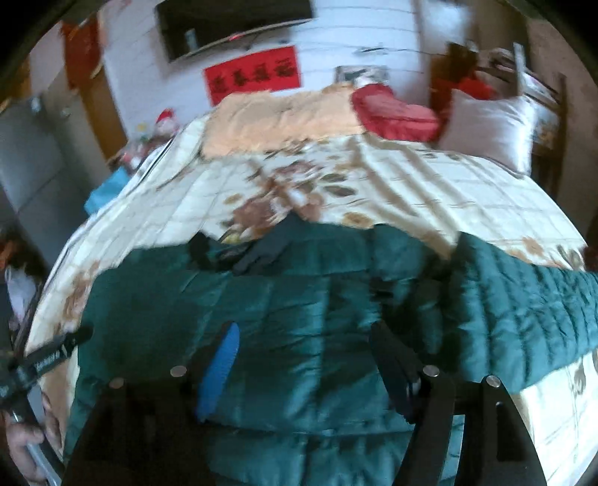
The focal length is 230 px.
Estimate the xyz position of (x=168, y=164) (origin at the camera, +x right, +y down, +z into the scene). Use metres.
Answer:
(-0.556, -0.425, 0.785)

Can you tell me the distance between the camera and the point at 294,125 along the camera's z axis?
75.3cm

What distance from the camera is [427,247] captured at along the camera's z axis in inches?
9.23

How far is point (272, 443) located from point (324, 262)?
0.182m

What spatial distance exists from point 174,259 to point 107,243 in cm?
37.8

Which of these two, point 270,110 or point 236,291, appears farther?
point 270,110

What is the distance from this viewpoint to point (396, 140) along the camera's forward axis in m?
0.689

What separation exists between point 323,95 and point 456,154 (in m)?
0.638

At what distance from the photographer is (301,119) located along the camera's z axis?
2.458ft

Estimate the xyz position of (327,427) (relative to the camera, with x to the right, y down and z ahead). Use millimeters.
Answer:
(20, 121, 142)

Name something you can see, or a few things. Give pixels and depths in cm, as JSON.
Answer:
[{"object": "jacket", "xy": [261, 321], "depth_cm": 19.2}, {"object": "black collar", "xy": [246, 250], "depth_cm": 27.5}]

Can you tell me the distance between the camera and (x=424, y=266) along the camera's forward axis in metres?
0.213

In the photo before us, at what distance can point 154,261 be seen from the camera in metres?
0.296

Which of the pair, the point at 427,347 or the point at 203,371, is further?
the point at 427,347

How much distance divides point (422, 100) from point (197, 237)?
1212mm

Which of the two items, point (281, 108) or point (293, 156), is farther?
point (281, 108)

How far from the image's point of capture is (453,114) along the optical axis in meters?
0.610

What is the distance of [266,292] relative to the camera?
212 mm
